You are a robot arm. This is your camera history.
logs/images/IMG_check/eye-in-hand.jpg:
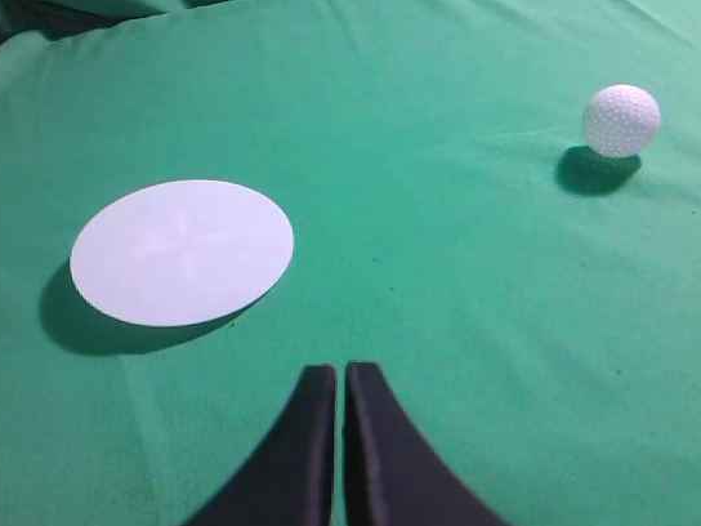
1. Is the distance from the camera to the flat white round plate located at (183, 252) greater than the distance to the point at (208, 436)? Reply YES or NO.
YES
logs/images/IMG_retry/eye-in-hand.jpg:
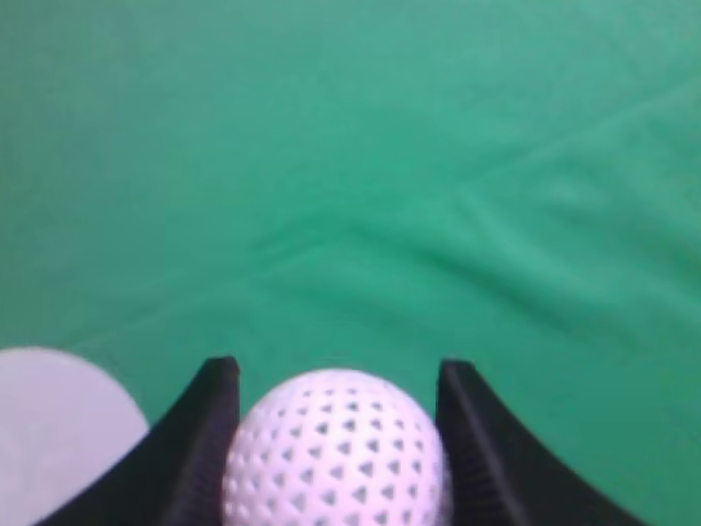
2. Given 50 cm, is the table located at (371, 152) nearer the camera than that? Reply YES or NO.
YES
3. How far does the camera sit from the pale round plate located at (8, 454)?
29.5 cm
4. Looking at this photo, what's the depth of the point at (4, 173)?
29.4 cm
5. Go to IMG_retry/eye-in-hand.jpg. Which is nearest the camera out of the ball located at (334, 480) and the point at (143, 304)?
The ball located at (334, 480)
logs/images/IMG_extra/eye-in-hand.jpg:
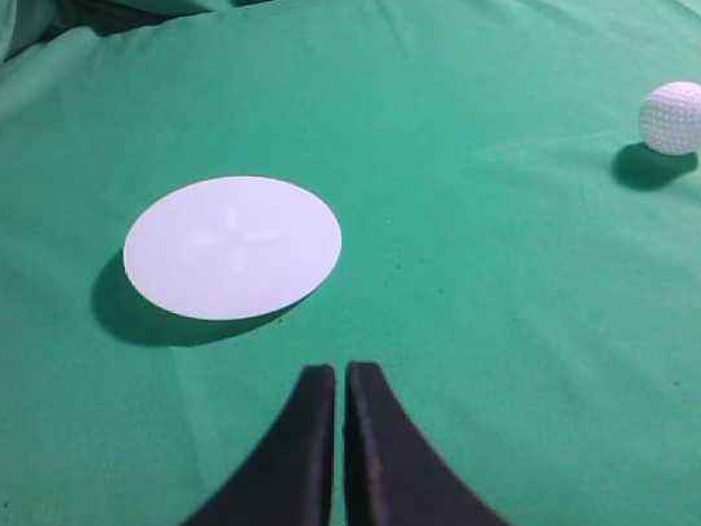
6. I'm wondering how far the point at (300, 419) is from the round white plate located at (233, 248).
26.2 cm
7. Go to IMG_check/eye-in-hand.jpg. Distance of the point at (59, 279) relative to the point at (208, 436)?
14.8 cm
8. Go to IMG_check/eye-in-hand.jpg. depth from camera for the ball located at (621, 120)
35.1 cm
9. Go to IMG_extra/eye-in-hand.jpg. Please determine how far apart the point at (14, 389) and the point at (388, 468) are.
27.5 cm
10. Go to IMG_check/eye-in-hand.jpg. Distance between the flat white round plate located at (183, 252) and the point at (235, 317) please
5.8 cm
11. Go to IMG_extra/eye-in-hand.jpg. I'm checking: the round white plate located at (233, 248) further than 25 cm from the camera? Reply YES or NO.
YES
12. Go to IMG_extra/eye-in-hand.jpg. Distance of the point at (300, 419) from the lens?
9.4 cm
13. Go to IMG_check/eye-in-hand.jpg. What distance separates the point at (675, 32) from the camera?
47.4 cm
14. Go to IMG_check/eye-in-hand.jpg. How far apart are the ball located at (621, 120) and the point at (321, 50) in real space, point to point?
27.3 cm
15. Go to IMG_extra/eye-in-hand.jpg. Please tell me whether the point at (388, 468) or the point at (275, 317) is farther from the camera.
The point at (275, 317)
